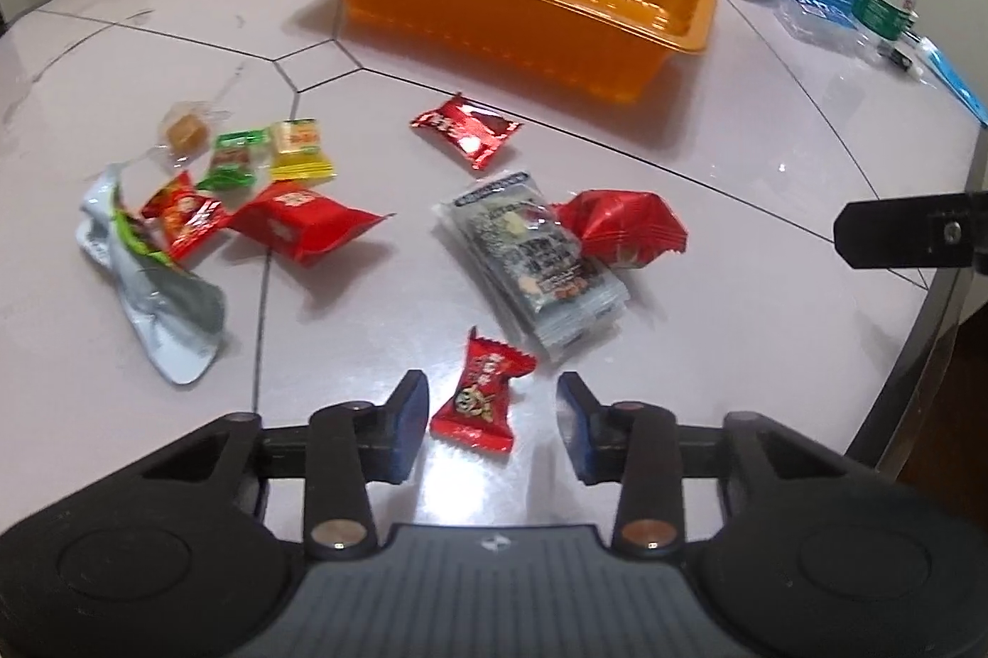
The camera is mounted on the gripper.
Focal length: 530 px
**Question:** Estimate the width of the red pouch: is it below 20 millimeters?
**Answer:** Nope.

**Question:** To get the small red candy onto the red pouch, is the required image direction down or up?
**Answer:** Up.

